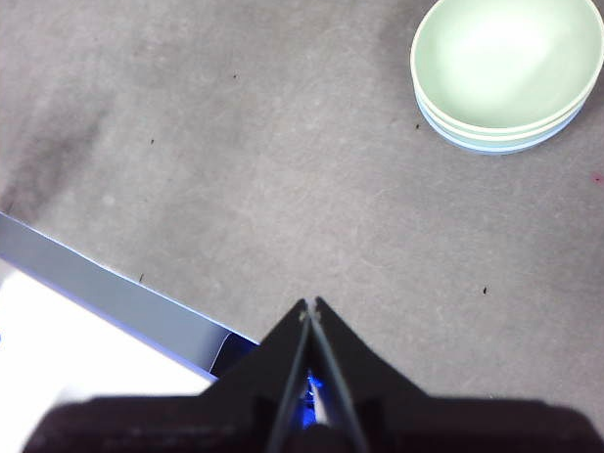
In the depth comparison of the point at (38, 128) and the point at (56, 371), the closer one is the point at (56, 371).
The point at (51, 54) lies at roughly twenty-four inches from the camera.
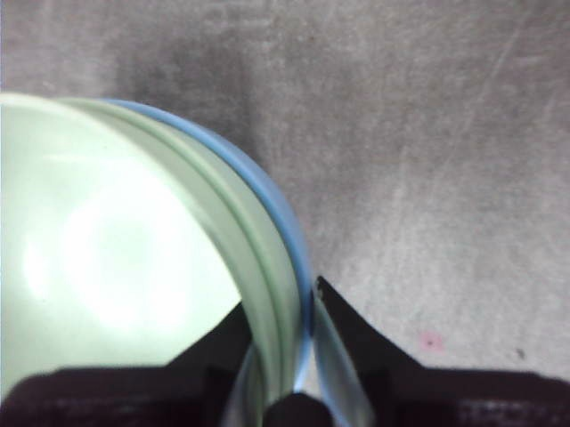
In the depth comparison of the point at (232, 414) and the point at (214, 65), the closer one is the point at (232, 414).
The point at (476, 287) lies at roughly seven inches from the camera.
